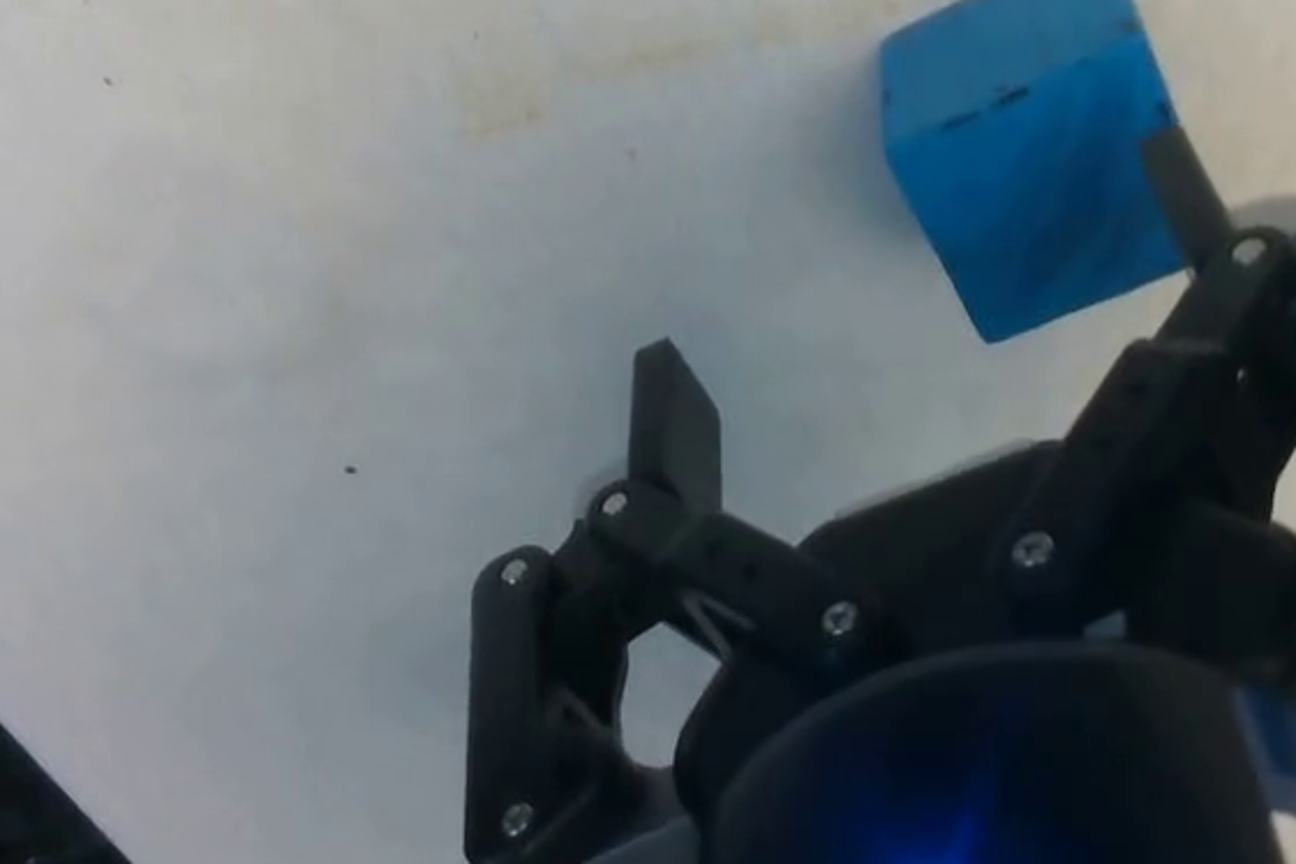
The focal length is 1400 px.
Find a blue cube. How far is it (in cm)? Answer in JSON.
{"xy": [1038, 135], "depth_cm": 25.0}
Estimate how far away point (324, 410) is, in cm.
36.9
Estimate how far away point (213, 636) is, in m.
0.426
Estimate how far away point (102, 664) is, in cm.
43.8
